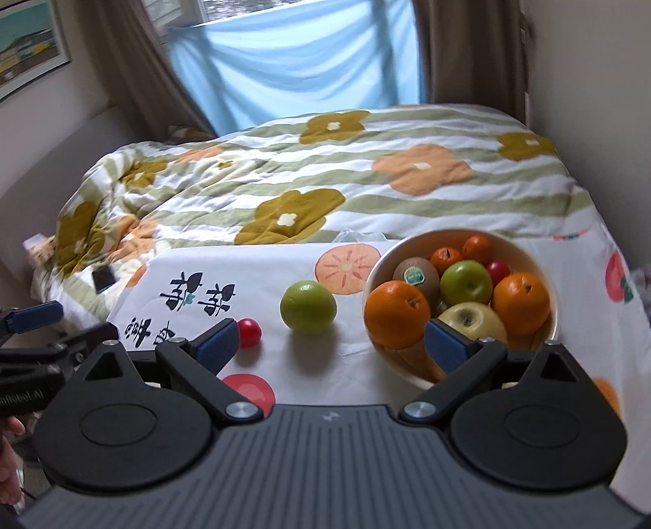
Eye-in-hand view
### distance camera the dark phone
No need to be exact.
77 cm

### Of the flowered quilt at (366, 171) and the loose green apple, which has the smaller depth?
the loose green apple

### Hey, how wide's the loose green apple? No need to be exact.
6 cm

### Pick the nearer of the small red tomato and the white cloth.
the small red tomato

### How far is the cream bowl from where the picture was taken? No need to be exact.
31 cm

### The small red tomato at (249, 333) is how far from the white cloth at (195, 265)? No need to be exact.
19 cm

